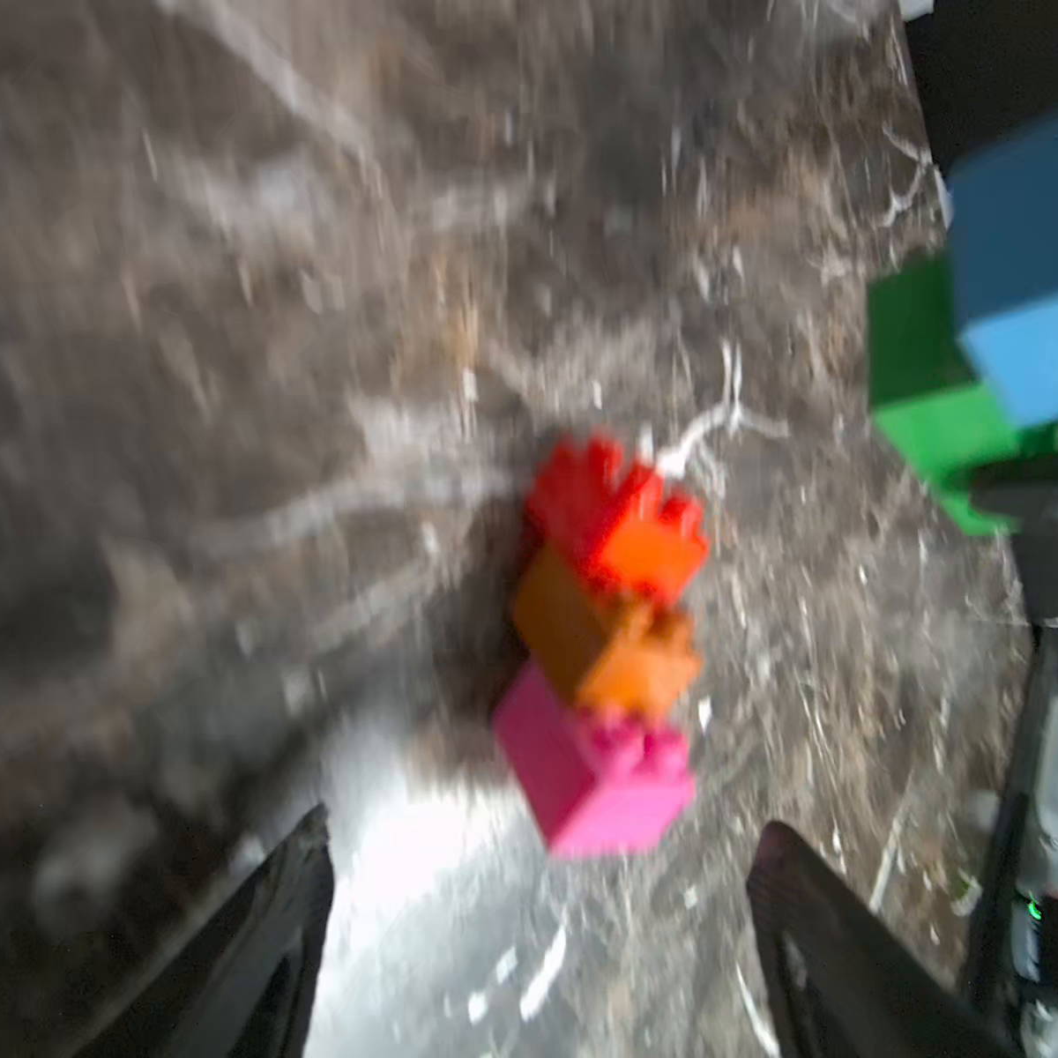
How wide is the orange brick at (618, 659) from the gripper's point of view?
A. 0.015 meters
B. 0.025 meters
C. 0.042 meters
B
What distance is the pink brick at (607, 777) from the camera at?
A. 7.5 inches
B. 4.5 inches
B
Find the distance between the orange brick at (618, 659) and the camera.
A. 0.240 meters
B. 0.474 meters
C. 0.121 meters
C
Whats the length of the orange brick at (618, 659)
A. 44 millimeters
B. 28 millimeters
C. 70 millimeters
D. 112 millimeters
A
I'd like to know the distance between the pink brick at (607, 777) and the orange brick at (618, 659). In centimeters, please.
2.1 centimeters.
